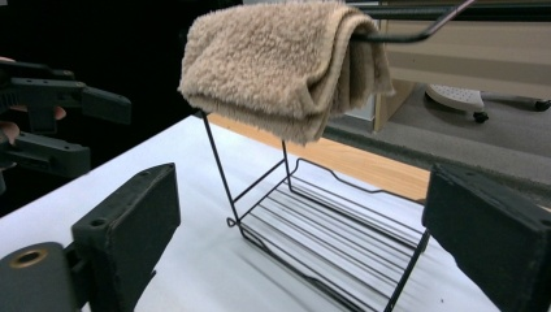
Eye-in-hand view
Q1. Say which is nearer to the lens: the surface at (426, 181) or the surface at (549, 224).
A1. The surface at (549, 224) is nearer the lens.

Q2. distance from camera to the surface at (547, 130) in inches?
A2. Depth: 55.2 in.

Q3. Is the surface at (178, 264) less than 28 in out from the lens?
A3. Yep.

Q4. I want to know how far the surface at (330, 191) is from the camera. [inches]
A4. Around 16.8 in.

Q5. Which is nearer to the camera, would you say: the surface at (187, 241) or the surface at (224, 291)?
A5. The surface at (224, 291) is closer.

